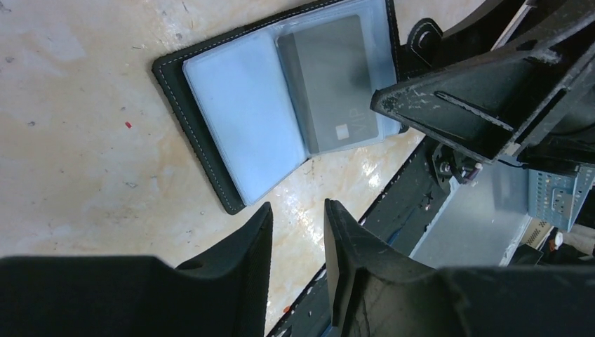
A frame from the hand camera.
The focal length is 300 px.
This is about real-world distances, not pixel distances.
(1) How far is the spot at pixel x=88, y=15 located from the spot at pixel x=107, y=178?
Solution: roughly 7.7cm
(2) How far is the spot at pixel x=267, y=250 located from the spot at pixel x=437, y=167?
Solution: roughly 31.5cm
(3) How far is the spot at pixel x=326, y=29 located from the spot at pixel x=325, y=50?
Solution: roughly 1.2cm
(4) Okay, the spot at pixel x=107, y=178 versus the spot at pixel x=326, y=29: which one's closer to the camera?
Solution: the spot at pixel x=107, y=178
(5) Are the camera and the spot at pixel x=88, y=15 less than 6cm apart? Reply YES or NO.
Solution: NO
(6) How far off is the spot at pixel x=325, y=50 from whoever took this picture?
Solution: roughly 19.3cm
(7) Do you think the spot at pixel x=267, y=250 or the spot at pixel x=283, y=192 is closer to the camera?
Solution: the spot at pixel x=267, y=250
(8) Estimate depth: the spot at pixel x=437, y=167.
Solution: roughly 37.0cm
